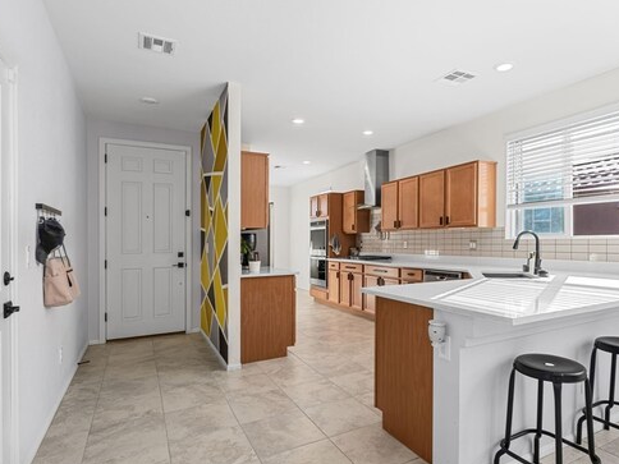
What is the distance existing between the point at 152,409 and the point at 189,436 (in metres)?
0.57

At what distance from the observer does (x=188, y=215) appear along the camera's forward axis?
504 cm

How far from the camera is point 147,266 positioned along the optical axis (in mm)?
4850

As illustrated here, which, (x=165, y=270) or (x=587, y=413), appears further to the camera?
(x=165, y=270)

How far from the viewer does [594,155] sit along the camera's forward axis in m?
3.48

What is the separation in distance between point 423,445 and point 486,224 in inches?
121

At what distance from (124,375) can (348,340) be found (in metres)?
2.45

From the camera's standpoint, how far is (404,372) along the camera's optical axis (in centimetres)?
213

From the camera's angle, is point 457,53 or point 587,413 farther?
point 457,53

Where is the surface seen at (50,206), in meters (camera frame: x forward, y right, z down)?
(2.65, -1.75, -0.17)

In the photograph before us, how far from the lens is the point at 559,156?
3.77 m

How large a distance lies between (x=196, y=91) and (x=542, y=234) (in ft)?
12.7

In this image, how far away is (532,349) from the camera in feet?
6.46

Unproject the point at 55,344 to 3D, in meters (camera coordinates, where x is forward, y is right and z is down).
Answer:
(2.78, -1.82, 0.81)

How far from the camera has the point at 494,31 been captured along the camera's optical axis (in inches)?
105

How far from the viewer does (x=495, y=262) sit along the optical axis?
14.2ft

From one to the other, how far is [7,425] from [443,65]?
374 centimetres

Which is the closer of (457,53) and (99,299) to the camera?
(457,53)

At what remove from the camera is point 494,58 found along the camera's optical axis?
3057 millimetres

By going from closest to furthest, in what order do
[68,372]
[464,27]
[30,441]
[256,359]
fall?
1. [30,441]
2. [464,27]
3. [68,372]
4. [256,359]

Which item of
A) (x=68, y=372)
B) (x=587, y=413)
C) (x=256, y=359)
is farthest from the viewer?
(x=256, y=359)

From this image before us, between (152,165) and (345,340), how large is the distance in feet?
10.8

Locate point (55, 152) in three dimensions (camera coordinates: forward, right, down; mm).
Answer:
(2880, -1851, -575)
